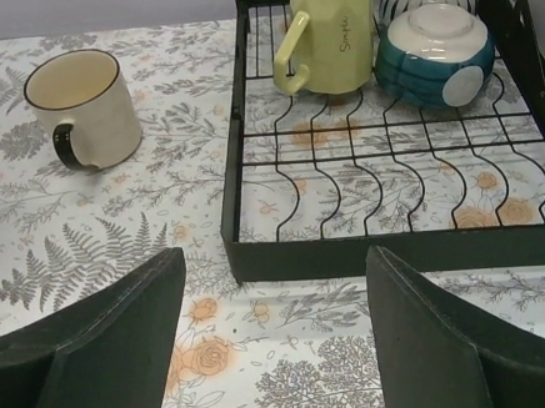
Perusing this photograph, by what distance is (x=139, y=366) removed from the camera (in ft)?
0.338

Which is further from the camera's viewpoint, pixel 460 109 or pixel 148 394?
pixel 460 109

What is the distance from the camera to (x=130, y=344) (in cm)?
9.7

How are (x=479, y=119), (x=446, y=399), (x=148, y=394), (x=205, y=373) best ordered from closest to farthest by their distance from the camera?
(x=446, y=399) → (x=148, y=394) → (x=205, y=373) → (x=479, y=119)

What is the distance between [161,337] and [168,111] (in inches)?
17.77

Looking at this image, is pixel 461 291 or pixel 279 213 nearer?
pixel 461 291

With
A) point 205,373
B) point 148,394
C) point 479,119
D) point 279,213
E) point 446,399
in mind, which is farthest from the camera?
point 479,119

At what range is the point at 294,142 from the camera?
0.483 m

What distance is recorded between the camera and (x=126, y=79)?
1.931 feet

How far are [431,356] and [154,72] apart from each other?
56.5 cm

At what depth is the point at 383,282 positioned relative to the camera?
0.412 feet

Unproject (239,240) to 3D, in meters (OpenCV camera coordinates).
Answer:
(-0.029, 0.031, 0.425)

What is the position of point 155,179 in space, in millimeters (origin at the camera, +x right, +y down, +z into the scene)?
(-114, -25, 482)

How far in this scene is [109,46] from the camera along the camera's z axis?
637 millimetres

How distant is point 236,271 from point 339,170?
0.494 ft

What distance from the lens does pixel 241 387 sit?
34.8 centimetres

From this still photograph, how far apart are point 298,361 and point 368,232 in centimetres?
12.3

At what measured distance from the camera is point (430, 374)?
0.282 feet

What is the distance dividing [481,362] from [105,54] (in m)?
0.477

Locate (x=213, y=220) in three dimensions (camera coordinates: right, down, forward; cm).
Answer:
(-5.3, 1.4, 44.3)

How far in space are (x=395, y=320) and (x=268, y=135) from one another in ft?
1.289

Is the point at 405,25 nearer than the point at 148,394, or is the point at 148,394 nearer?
the point at 148,394

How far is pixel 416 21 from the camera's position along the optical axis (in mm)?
455
